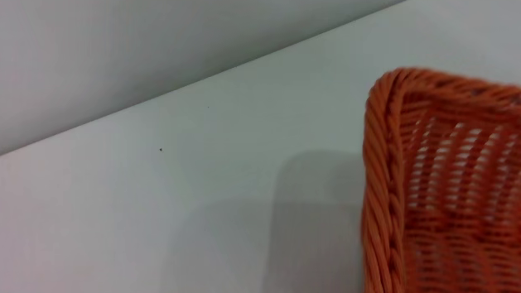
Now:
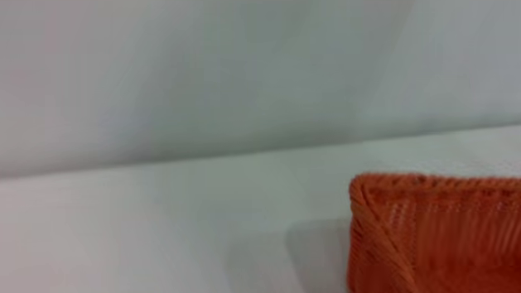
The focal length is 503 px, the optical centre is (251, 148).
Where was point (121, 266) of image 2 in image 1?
[131, 251]
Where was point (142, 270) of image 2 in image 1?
[157, 251]
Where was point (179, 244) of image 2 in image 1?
[197, 205]
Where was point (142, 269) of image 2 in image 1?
[158, 249]
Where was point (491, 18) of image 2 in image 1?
out of view
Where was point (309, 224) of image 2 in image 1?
[356, 140]
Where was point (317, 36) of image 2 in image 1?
out of view
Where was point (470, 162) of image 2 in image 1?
out of view
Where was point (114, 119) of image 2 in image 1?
[82, 57]
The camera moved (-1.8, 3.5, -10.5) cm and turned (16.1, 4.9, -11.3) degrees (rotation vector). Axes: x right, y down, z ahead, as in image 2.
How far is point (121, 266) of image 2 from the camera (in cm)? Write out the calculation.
In image 1: (131, 251)
Lens distortion: small
With the camera's turn undone = (131, 251) rotated by (-16.1, -4.9, 11.3) degrees = (34, 381)
Shift in y = 381 - 266 = 115 px
Pixels from centre = 381 - 148 = 233 px
Depth = (focal length * move down - pixels from centre * move ahead) / shift = (503 * 3.5 - 233 * (-10.5)) / 115 = (1760.5 - (-2446.5)) / 115 = 4207 / 115 = 36.6 cm
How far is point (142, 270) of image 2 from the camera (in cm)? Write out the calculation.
In image 1: (157, 251)
Lens distortion: small
With the camera's turn undone = (157, 251) rotated by (-16.1, -4.9, 11.3) degrees = (64, 386)
Shift in y = 386 - 270 = 116 px
Pixels from centre = 386 - 148 = 238 px
Depth = (focal length * move down - pixels from centre * move ahead) / shift = (503 * 3.5 - 238 * (-10.5)) / 116 = (1760.5 - (-2499)) / 116 = 4259.5 / 116 = 36.7 cm
